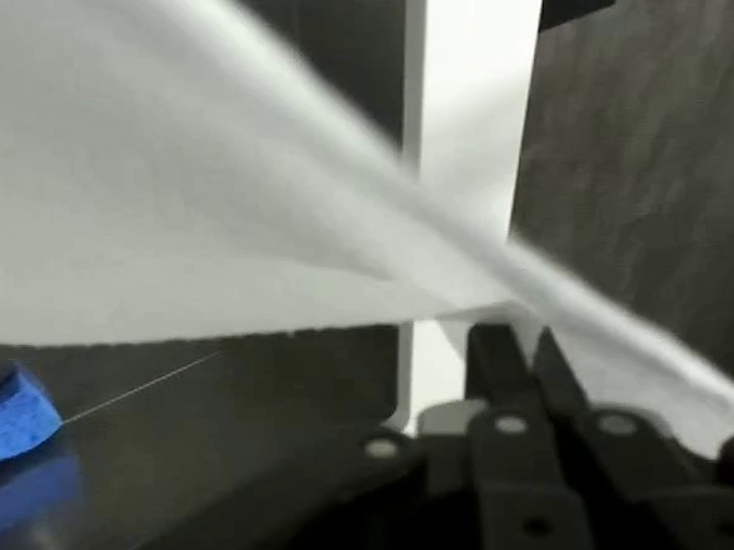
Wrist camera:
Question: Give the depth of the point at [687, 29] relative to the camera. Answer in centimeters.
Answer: I'd estimate 212.4 centimeters.

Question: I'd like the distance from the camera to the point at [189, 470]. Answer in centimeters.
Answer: The depth is 74.7 centimeters.

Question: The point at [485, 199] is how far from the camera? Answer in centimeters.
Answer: I'd estimate 62.5 centimeters.

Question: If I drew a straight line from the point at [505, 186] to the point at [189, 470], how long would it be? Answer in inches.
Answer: Approximately 13.7 inches.

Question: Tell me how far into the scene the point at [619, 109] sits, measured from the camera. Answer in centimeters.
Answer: Estimated at 219.4 centimeters.

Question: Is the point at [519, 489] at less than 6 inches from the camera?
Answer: yes

